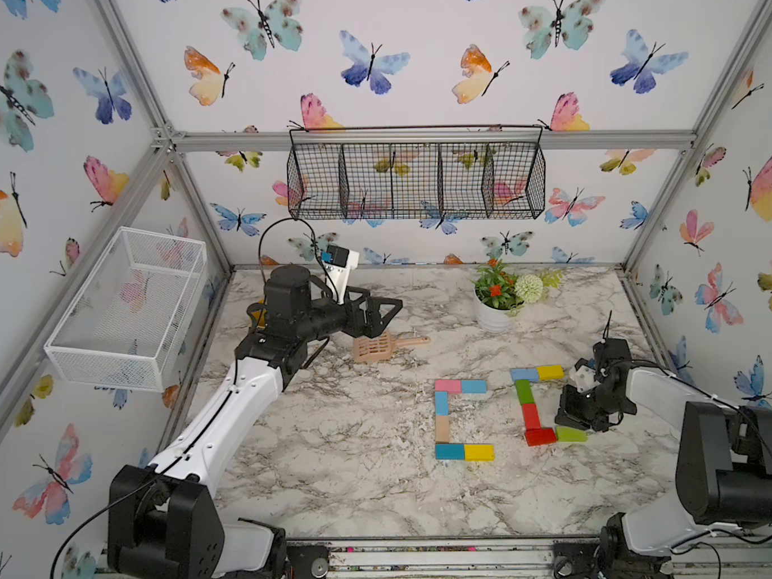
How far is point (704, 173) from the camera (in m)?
0.964
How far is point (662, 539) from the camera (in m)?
0.572
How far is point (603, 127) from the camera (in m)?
0.953
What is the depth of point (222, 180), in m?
1.046
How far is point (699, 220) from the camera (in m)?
0.989
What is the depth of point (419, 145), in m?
0.948
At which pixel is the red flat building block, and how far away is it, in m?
(532, 419), 0.936 m
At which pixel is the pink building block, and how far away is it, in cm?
(452, 387), 97.9 cm
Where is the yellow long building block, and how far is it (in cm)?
(555, 371), 99.5 cm
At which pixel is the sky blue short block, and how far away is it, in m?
(468, 387), 0.984 m
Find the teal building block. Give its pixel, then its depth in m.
(447, 451), 0.890 m
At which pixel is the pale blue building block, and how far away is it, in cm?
(518, 374), 100.4 cm
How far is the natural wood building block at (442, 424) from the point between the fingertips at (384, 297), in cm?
33.2
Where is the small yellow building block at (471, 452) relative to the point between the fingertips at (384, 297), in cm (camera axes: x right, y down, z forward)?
17.5, 32.1, 10.9
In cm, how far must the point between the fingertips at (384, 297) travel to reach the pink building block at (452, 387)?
32.4
